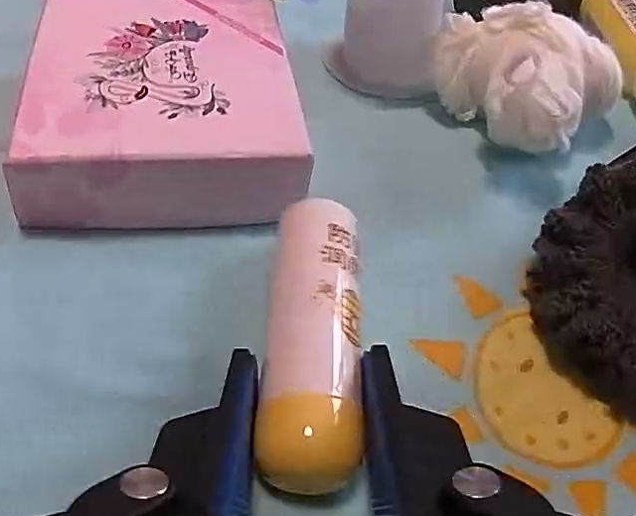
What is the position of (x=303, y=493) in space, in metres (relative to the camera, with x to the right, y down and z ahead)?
(-0.003, 0.044, 0.108)

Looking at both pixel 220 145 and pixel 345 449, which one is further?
pixel 220 145

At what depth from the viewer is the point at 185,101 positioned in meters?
0.147

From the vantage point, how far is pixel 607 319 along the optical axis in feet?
0.423

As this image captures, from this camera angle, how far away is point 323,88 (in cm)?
19.7

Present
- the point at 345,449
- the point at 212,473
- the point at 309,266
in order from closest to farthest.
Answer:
the point at 212,473
the point at 345,449
the point at 309,266

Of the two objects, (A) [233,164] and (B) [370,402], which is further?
(A) [233,164]

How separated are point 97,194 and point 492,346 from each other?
100 mm

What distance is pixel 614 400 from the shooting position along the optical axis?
12.9 cm

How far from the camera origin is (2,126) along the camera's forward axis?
0.169 m

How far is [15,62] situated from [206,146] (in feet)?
0.347

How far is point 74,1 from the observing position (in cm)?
16.5

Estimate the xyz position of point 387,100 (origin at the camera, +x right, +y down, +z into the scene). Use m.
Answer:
(0.023, -0.051, 0.195)

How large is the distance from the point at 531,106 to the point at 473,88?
24 millimetres

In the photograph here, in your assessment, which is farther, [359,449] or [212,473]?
[359,449]

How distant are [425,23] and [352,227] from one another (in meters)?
0.082

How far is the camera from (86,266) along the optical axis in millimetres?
139

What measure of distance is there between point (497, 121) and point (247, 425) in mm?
114

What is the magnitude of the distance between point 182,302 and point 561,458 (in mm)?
91

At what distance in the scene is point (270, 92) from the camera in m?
0.155

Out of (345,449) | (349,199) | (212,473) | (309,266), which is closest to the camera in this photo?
(212,473)

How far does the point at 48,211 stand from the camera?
140 mm

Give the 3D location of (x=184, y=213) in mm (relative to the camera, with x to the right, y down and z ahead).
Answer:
(-33, -11, 148)
